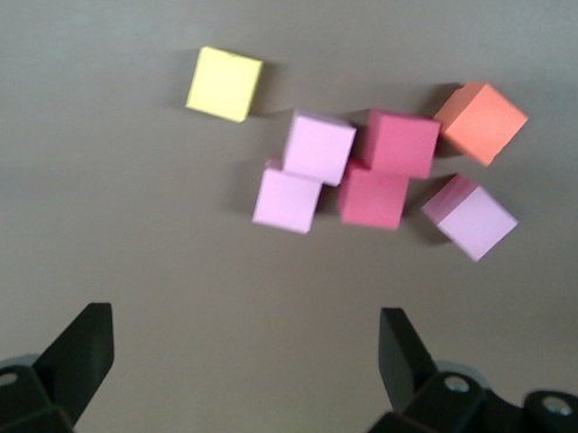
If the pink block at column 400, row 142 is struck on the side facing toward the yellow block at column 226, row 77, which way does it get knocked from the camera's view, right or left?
Right.

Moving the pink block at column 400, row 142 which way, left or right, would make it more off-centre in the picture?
Right.

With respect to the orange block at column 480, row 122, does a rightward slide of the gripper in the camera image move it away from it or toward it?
Toward it.

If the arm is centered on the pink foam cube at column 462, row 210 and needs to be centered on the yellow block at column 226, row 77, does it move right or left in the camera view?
Left.

